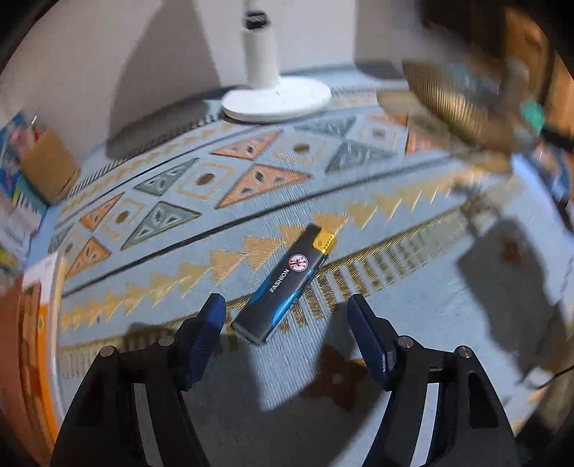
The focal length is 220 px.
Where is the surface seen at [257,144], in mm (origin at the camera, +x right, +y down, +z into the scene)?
(-29, -101, 217)

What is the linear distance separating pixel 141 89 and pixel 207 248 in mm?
335

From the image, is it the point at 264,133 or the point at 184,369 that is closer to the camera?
the point at 184,369

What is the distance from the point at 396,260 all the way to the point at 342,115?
0.668ft

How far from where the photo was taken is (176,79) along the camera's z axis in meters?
0.27

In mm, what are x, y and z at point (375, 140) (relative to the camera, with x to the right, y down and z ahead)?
(100, -108, 210)

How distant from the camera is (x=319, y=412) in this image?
91 mm

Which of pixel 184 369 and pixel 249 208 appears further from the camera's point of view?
pixel 249 208

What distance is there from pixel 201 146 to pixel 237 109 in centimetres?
6.7

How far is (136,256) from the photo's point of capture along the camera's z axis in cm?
15.5

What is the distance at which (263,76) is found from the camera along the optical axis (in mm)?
256

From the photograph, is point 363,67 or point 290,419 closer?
point 290,419

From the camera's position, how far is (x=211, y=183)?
0.19 m

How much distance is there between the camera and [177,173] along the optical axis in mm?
207

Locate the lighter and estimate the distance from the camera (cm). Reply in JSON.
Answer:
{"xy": [287, 284], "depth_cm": 12.0}

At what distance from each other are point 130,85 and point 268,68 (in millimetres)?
237

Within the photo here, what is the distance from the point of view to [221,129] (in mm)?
246

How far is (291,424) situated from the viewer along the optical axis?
89 millimetres

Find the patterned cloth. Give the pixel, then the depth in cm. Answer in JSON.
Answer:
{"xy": [359, 172], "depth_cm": 18.3}
